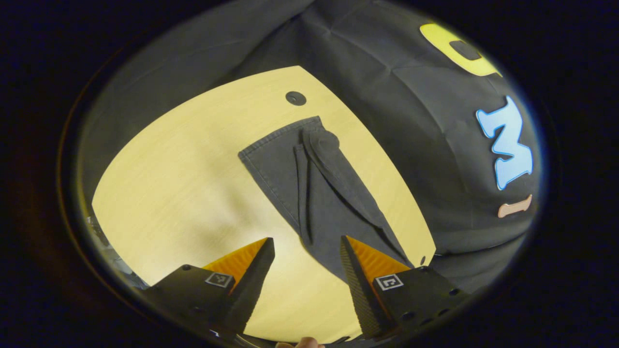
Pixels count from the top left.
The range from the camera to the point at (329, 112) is 41.2 cm.
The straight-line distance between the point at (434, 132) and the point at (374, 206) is 39.3 cm.
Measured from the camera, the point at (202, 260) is 18.6 cm away.
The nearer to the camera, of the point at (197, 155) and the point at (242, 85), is the point at (197, 155).
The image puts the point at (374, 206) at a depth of 38.2 cm.
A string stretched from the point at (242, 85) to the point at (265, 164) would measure 25.6 cm.
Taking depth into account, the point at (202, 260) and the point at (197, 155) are 21.7 cm apart.
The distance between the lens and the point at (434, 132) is 40.0 cm.
